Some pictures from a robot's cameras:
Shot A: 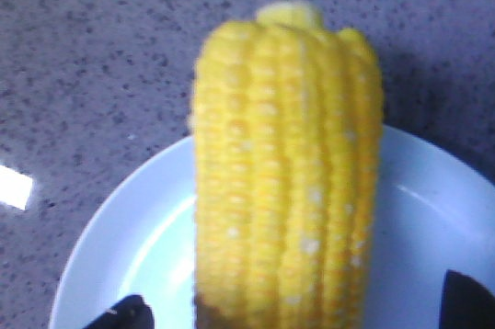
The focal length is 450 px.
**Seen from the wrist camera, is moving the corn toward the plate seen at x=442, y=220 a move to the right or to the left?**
Right

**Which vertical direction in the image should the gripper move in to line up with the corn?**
Up

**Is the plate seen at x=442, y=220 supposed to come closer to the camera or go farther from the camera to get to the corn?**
Closer

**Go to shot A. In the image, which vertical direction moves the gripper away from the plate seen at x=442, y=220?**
Down

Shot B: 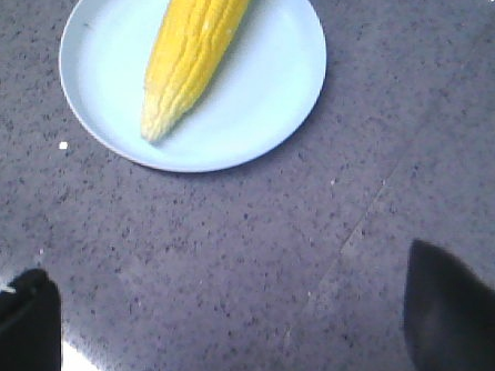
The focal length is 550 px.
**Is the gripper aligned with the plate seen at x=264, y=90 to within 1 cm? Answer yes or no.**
No

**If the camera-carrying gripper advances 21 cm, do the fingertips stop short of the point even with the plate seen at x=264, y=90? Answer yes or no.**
Yes

